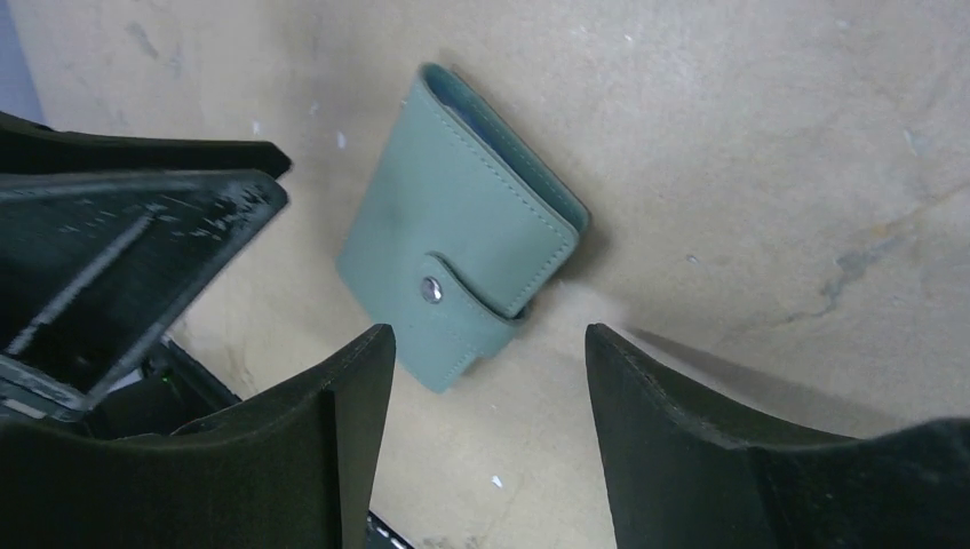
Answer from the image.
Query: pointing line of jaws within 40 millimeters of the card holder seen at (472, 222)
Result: yes
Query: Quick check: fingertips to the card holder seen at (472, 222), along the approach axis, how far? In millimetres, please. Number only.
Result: 32
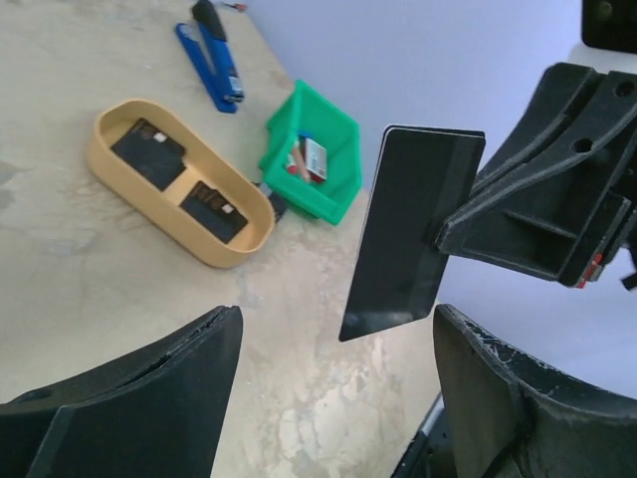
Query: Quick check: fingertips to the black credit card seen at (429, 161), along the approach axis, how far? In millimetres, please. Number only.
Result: 44
